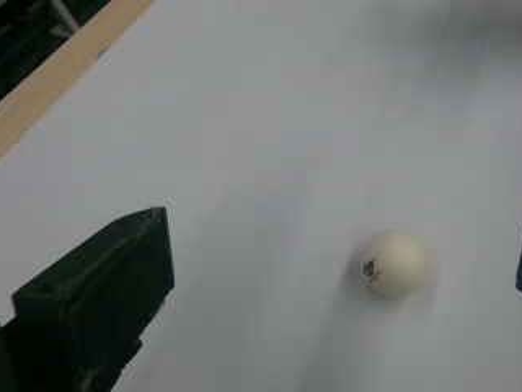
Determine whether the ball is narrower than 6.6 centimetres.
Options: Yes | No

Yes

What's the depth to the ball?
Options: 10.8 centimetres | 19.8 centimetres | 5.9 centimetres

19.8 centimetres

